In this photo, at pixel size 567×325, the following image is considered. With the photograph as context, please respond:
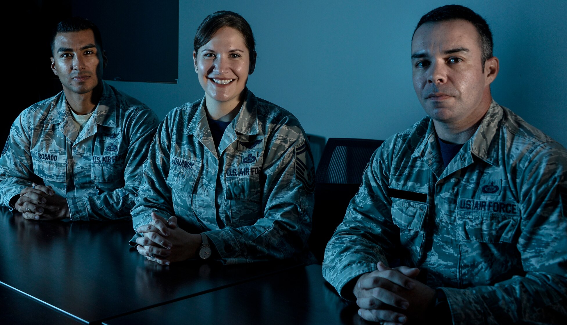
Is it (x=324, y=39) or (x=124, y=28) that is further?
(x=124, y=28)

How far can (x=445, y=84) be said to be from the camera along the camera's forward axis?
1.46m

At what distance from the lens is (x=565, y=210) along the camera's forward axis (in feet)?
3.93

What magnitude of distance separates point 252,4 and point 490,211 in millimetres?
2284

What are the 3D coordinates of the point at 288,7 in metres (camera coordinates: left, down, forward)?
(-0.03, -0.93, 2.98)

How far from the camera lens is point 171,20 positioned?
3737 mm

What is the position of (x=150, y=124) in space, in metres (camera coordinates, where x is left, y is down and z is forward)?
(0.67, -0.19, 2.51)

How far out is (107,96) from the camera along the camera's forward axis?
8.66ft

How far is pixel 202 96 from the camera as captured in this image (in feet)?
11.7

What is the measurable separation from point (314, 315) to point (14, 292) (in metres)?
0.80

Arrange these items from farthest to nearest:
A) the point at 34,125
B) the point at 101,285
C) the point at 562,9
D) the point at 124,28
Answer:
1. the point at 124,28
2. the point at 34,125
3. the point at 562,9
4. the point at 101,285

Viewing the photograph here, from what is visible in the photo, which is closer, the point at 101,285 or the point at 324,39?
the point at 101,285

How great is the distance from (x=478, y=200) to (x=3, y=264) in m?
1.46

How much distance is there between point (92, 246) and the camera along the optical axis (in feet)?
5.95

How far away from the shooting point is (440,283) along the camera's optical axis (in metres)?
1.46

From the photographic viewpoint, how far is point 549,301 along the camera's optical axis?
1.14 m

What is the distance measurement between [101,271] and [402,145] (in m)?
1.04

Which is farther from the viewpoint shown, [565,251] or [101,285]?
[101,285]

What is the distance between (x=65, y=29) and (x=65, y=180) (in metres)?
0.80

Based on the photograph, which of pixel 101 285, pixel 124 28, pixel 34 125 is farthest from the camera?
pixel 124 28

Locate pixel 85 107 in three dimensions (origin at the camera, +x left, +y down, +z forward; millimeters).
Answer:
(1067, -299, 2679)

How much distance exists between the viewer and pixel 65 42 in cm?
261

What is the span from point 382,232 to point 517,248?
1.34 ft
